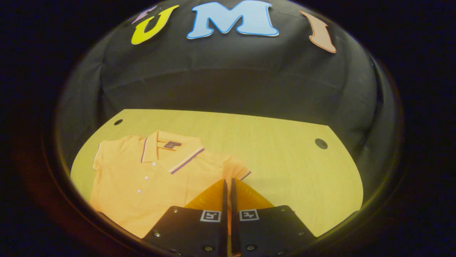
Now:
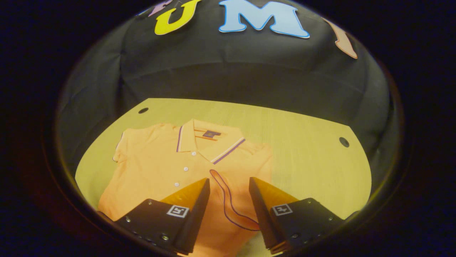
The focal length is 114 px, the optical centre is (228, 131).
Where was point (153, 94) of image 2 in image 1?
[128, 104]
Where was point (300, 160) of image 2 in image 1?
[265, 167]
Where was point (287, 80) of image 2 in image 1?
[254, 84]
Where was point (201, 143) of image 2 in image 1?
[162, 153]
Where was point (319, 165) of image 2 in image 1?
[289, 172]
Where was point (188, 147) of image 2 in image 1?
[150, 157]
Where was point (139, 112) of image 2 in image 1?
[114, 123]
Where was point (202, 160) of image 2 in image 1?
[161, 169]
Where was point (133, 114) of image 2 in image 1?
[110, 125]
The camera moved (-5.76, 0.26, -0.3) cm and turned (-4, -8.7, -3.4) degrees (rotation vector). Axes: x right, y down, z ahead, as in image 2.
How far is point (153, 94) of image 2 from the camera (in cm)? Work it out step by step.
Match in image 1: (128, 104)
Lens distortion: too large to triangulate
Estimated depth ≈ 54.0 cm
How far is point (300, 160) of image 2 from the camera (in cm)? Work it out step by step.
Match in image 1: (265, 167)
Lens distortion: too large to triangulate
Estimated depth ≈ 21.1 cm
